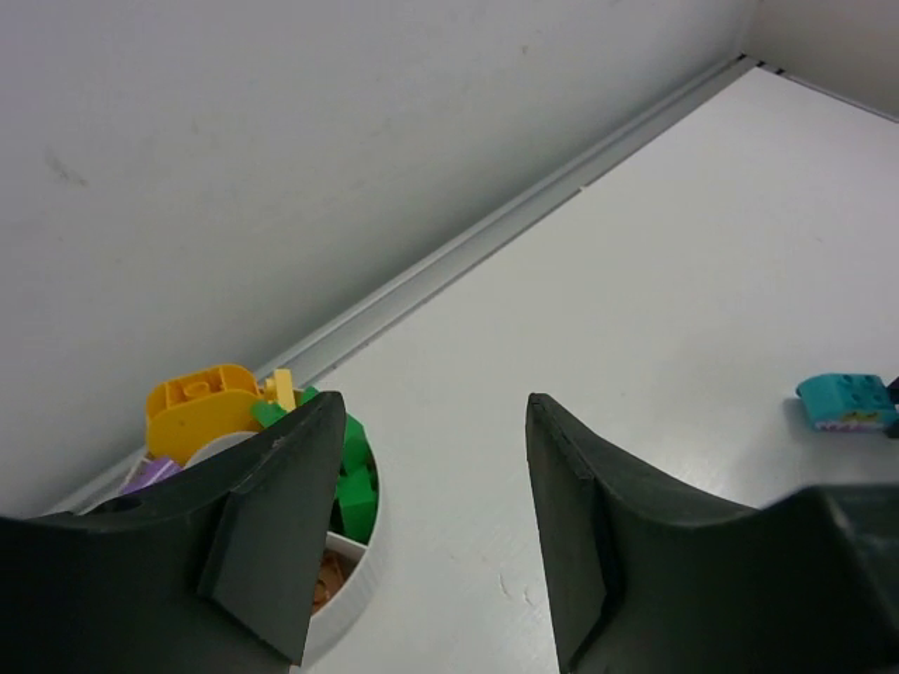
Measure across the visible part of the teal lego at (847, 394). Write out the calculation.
Real span ≈ 4.4 cm
Endpoints: (847, 374), (847, 430)
Span in the image = 430 − 374 = 56 px
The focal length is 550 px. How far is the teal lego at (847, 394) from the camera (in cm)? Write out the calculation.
Depth = focal length × real span / span in the image = 550 × 4.4 / 56 = 43.2 cm
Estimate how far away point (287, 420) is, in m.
0.12
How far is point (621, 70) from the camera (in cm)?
63.5
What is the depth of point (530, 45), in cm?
50.4
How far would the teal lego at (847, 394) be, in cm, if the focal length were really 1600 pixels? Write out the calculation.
Depth = focal length × real span / span in the image = 1600 × 4.4 / 56 = 125.7 cm
